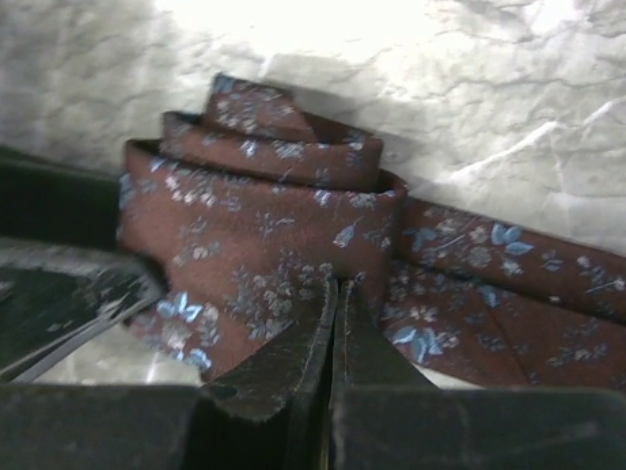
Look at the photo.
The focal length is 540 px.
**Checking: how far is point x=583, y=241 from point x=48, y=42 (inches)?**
7.6 inches

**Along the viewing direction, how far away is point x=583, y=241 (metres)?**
0.146 metres

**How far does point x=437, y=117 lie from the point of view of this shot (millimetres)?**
152 millimetres

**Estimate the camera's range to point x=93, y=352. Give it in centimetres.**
23.3 centimetres

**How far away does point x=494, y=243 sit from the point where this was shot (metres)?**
0.152 metres

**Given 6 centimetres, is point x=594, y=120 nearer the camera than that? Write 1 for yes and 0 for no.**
0

